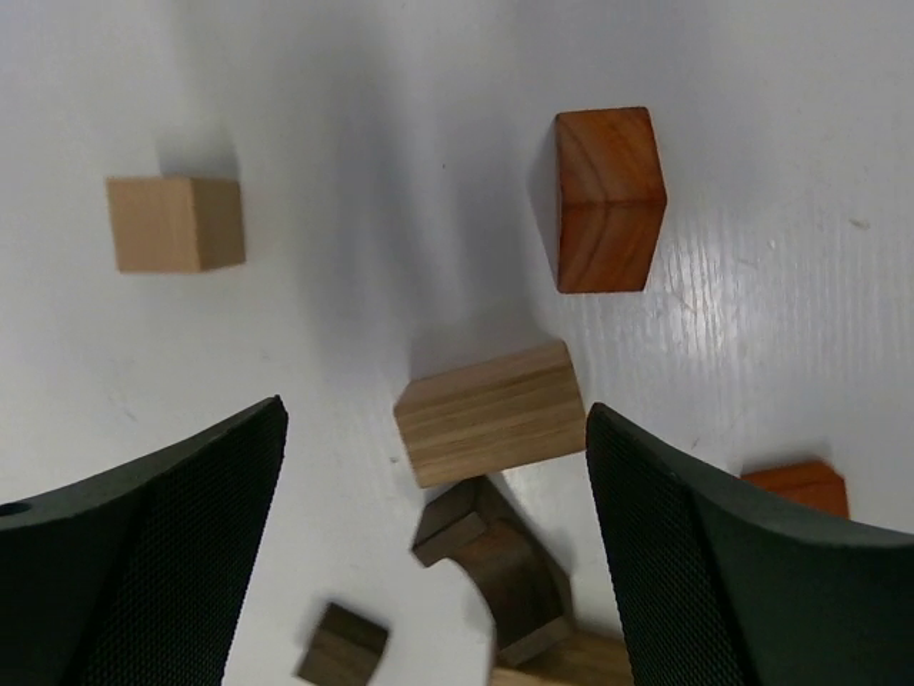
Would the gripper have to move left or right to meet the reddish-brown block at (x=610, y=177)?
The reddish-brown block at (x=610, y=177)? right.

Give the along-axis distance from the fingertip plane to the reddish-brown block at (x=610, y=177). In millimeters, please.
60 millimeters more.

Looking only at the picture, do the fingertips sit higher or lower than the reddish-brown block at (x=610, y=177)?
The fingertips are lower in the picture.

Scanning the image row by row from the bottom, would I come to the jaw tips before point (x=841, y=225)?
Yes.

